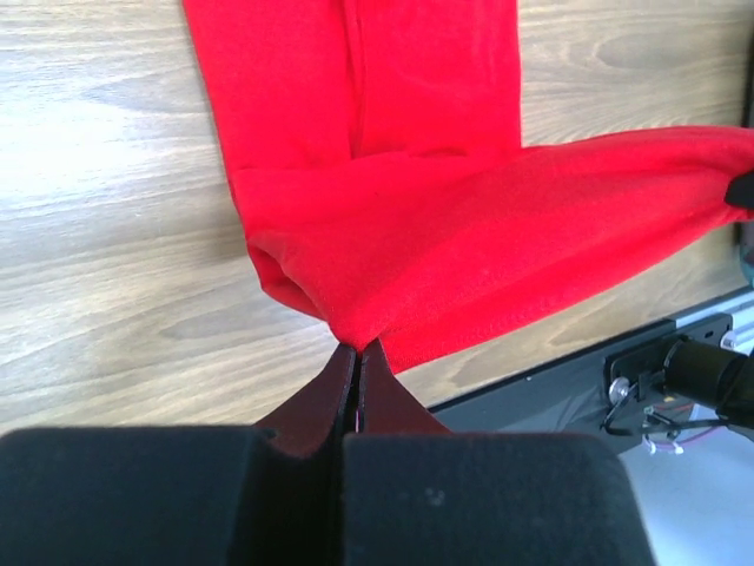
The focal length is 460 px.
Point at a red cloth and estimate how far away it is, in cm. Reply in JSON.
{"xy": [422, 262], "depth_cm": 15.8}
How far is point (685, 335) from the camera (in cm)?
49.0
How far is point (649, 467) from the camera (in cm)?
52.0
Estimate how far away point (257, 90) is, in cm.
26.7
